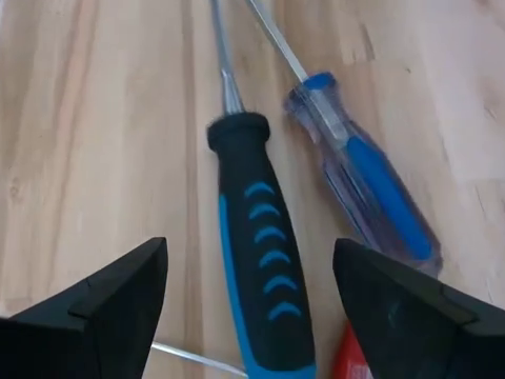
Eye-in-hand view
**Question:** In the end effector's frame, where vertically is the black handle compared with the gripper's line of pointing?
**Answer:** Down by 0.7 inches

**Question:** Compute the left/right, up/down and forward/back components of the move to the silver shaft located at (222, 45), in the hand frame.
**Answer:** Left by 0.4 inches, up by 2.6 inches, forward by 5.1 inches

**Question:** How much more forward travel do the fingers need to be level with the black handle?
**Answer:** 0.9 inches

